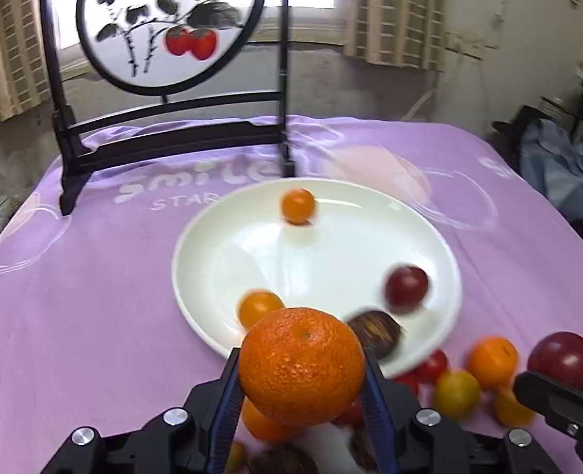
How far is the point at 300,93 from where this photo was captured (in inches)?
40.65

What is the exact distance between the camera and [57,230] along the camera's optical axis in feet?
1.15

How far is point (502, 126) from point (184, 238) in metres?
1.31

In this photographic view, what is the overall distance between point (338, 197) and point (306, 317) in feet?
0.91

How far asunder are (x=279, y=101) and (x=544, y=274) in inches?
16.54

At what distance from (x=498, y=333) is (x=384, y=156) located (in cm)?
31.8

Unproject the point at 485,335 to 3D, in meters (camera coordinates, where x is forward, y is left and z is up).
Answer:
(0.242, -0.180, -0.086)

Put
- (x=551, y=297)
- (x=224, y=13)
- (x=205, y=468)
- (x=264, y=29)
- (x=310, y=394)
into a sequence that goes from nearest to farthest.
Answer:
(x=205, y=468)
(x=310, y=394)
(x=551, y=297)
(x=224, y=13)
(x=264, y=29)

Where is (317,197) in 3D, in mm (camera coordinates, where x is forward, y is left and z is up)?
(368, -29, 46)

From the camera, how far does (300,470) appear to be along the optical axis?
148 millimetres

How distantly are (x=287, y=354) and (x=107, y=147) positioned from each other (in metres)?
0.48

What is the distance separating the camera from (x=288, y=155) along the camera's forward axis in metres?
0.44

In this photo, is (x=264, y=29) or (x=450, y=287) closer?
(x=450, y=287)

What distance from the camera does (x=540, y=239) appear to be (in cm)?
34.5

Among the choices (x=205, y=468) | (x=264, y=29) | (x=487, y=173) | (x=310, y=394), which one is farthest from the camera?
(x=264, y=29)

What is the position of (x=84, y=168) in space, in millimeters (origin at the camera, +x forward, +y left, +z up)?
(429, 334, 122)

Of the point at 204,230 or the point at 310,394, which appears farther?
the point at 204,230

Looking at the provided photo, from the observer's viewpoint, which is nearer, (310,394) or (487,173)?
(310,394)

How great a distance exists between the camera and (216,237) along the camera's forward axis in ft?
1.03

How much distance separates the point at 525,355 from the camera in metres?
0.22

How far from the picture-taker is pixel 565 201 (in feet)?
2.42

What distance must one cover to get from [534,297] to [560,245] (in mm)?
154

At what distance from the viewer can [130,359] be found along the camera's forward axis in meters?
0.22
